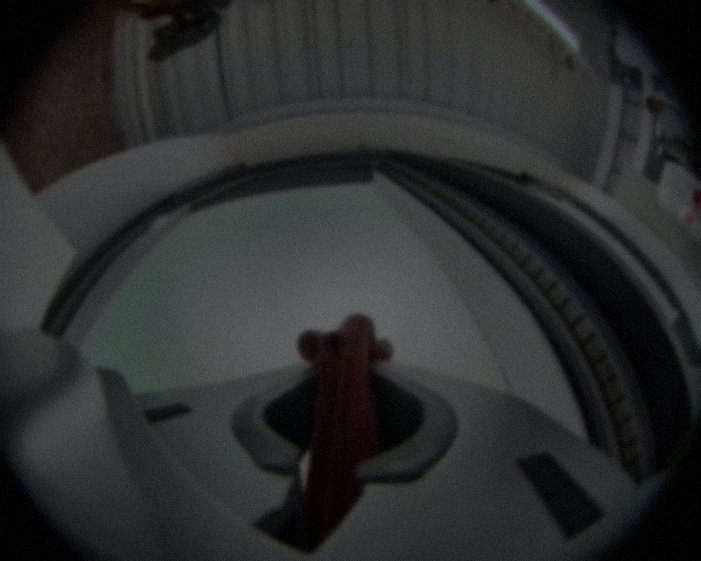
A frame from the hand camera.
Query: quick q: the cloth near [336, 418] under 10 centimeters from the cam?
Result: yes
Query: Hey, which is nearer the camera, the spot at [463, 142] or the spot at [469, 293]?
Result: That's the spot at [469, 293].
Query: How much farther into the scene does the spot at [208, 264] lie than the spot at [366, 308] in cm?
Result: The spot at [208, 264] is farther by 7.1 centimeters.
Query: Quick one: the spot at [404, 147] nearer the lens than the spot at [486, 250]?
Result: no
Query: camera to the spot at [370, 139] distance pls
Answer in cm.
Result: 100.8 centimeters or so.
